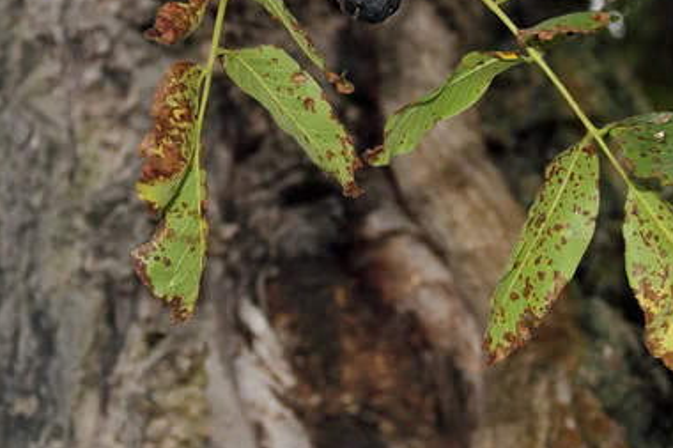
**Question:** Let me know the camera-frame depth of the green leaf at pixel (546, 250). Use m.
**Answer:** The camera is 0.86 m from the green leaf at pixel (546, 250).

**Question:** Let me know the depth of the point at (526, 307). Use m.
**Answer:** The camera is 0.86 m from the point at (526, 307).

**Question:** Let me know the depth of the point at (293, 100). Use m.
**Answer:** The camera is 0.86 m from the point at (293, 100).

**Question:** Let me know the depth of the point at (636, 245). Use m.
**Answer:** The camera is 0.87 m from the point at (636, 245).

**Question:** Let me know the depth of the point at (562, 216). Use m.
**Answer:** The camera is 0.87 m from the point at (562, 216).

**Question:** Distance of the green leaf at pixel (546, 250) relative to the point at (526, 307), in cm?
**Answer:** Roughly 3 cm.

